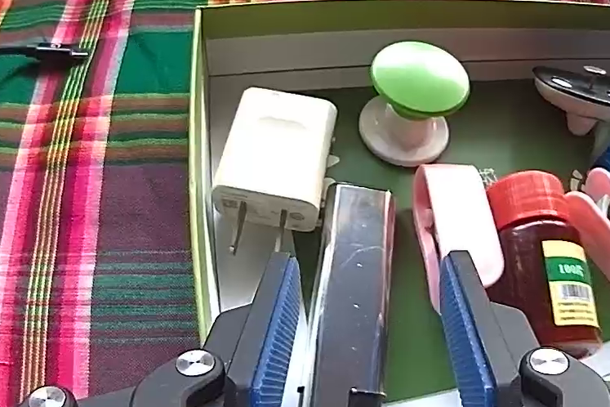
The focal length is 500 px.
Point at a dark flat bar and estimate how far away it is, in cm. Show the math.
Location: (351, 301)
Edges: (312, 309), (387, 315)
Apparent span = sqrt((387 - 312)^2 + (315 - 309)^2) = 75 px
Actual span: about 2.1 cm
Distance from the camera = focal length * actual span / apparent span = 500 * 2.1 / 75 = 14.0 cm
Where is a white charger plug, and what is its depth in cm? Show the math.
Location: (278, 154)
Edges: (261, 224), (283, 91)
Apparent span = sqrt((283 - 261)^2 + (224 - 91)^2) = 135 px
Actual span: about 4.4 cm
Distance from the camera = focal length * actual span / apparent span = 500 * 4.4 / 135 = 16.3 cm
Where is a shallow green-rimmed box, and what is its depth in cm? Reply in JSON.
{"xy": [449, 11], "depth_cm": 19.4}
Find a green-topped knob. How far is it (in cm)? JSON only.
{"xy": [420, 92], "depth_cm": 16.2}
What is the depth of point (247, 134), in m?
0.15
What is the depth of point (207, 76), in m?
0.19
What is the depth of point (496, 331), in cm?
8.7
